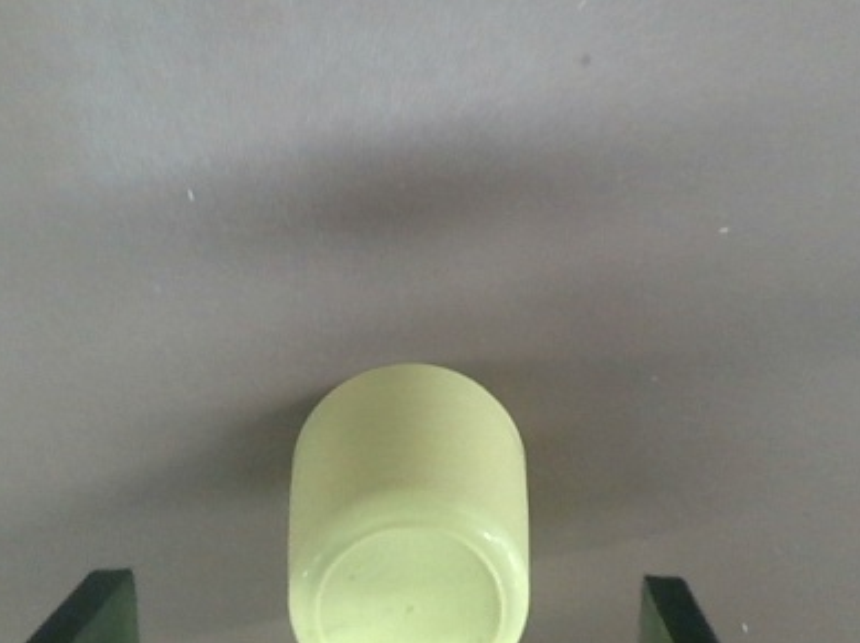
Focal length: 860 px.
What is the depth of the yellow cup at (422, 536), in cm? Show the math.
Physical size: about 5.9 cm
Opposite edges: (290, 536), (527, 536)
Apparent size = 527 - 290 = 237 px
Depth = focal length * physical size / apparent size = 860 * 5.9 / 237 = 21.4 cm
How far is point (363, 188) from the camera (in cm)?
26.7
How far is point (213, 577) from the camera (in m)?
0.28
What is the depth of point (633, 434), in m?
0.28
